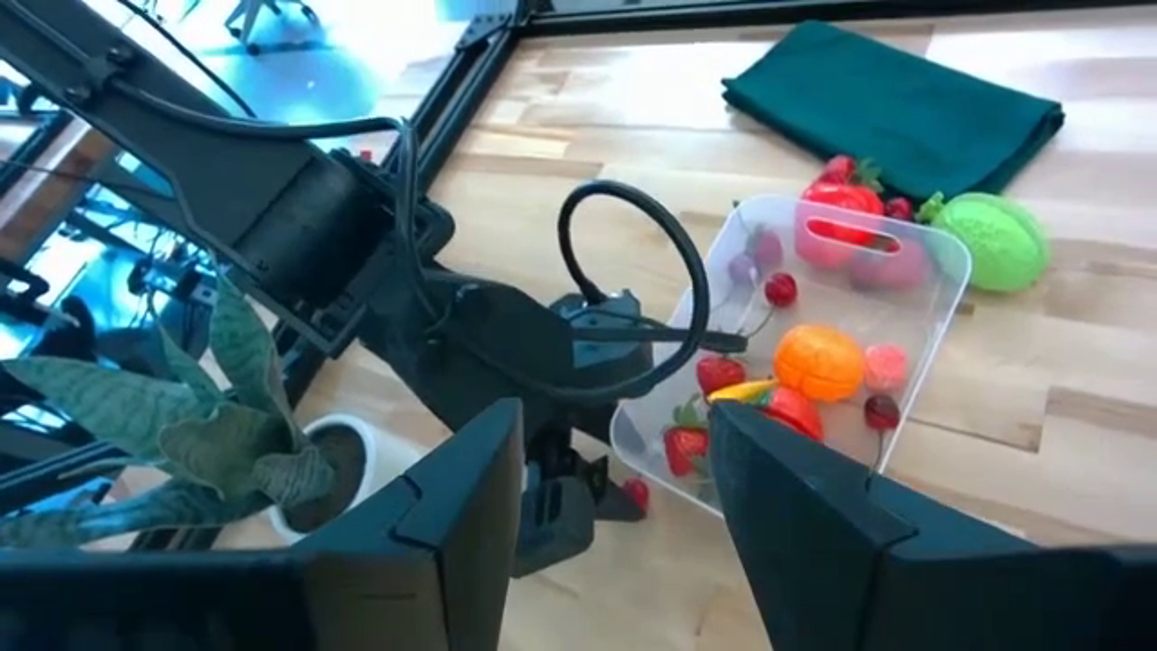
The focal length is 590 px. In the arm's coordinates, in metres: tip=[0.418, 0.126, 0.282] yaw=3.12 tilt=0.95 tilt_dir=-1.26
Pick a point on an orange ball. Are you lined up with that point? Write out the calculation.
Orange ball: pixel (821, 358)
Where the gripper would land if it went straight down: (806, 585)
Offset right in the image ≈ 0.033 m
Offset up in the image ≈ 0.119 m
Image right, in the arm's axes = (cos(yaw), sin(yaw)) = (cos(3.12), sin(3.12)) = (-1.000, 0.022)
Image up, in the arm's axes = (-sin(yaw), cos(yaw)) = (-0.022, -1.000)
Move = offset right × image right + offset up × image up = 0.033 × (-1.000, 0.022) + 0.119 × (-0.022, -1.000) = (-0.036, -0.118) m
New position = tip + move = (0.418, 0.126) + (-0.036, -0.118) = (0.382, 0.008) m
Length of the move = √((-0.036)² + (-0.118)²) = 0.123 m
Lined up (within 0.02 m)? 0.123 ≥ 0.02, so no
